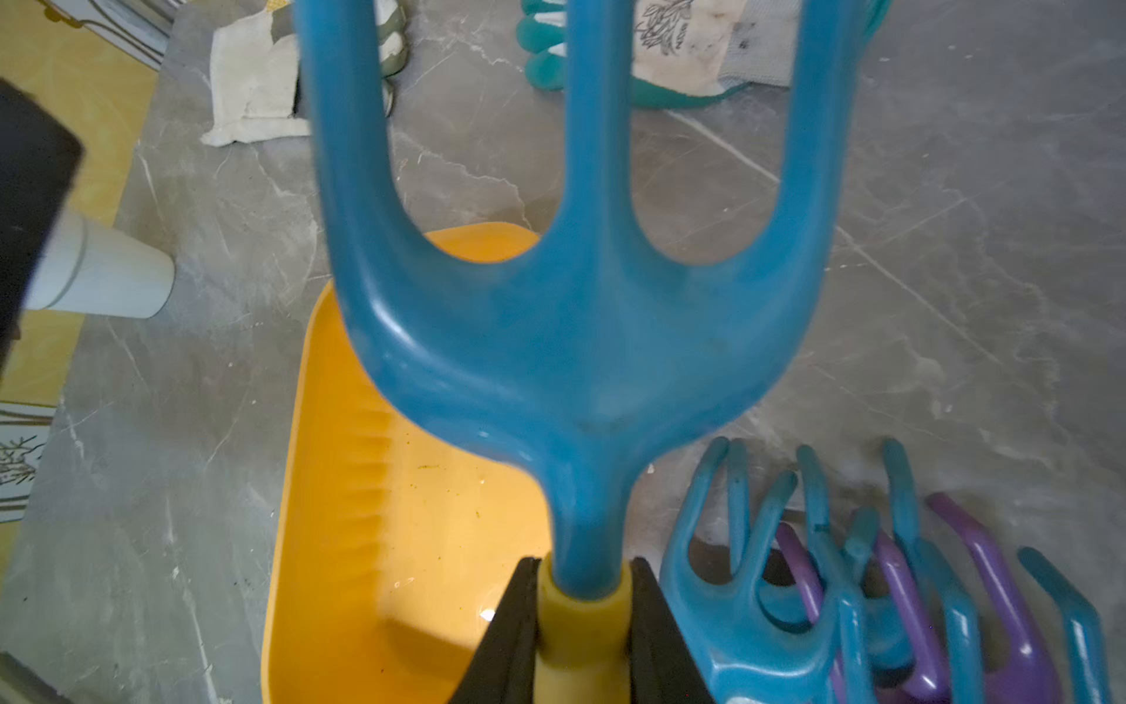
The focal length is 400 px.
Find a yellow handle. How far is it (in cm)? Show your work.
Pixel: (584, 668)
Endpoints: (538, 628), (628, 630)
Span in pixels = √((628 - 538)² + (630 - 628)²) = 90 px
Real span ≈ 1.7 cm
Depth = focal length · real span / span in pixels = 400 · 1.7 / 90 = 7.6 cm
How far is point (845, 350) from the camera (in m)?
0.20
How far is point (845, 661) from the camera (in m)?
0.15
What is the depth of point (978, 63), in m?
0.20
